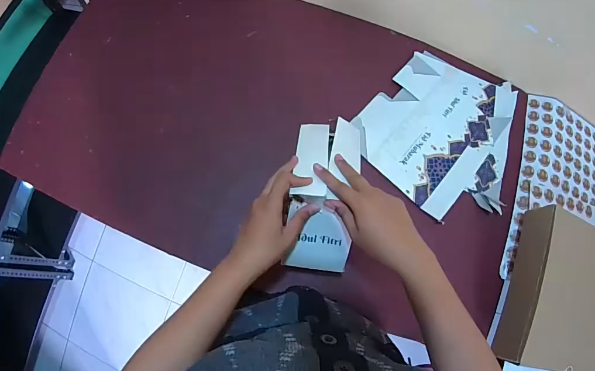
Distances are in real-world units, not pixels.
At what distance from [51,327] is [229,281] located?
142.7 centimetres

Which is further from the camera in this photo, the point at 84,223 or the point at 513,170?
the point at 84,223

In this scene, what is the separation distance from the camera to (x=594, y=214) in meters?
0.671

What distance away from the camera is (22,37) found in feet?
3.173

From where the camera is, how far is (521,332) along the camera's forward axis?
50.3 centimetres

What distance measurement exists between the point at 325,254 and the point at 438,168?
33.2 cm

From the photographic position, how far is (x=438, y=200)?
2.208 feet

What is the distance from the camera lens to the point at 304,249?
51.7 cm

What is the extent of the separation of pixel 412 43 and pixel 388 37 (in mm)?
59

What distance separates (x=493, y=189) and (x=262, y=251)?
53.6 centimetres

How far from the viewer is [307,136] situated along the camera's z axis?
0.562 metres

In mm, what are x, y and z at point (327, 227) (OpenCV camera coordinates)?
(42, 58, 500)

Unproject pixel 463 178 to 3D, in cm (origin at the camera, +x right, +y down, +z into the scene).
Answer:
(34.4, -1.5, 68.7)

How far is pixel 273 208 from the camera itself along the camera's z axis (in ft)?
1.428

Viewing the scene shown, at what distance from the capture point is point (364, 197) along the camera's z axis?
439mm

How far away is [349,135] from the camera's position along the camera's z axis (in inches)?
22.29

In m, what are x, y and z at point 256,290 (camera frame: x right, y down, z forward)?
(-0.075, 0.191, 0.629)

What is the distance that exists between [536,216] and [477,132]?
8.98 inches

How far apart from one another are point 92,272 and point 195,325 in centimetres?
126.0
